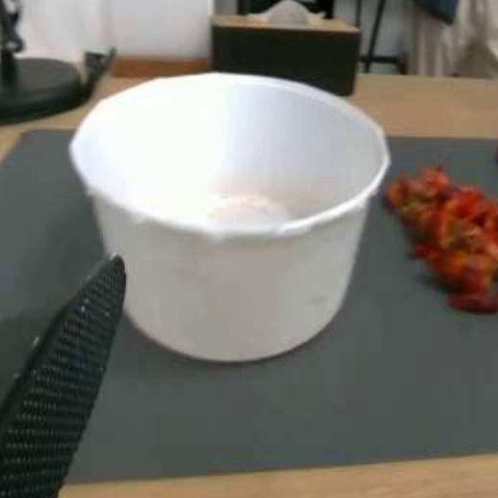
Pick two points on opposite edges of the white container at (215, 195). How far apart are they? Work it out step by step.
Actual size ≈ 22.2 cm
Edges: (165, 345), (255, 77)
Apparent size = √((255 − 165)² + (345 − 77)²) = 283 px
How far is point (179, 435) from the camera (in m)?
0.272
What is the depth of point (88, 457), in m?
0.255
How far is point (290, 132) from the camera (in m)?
0.453
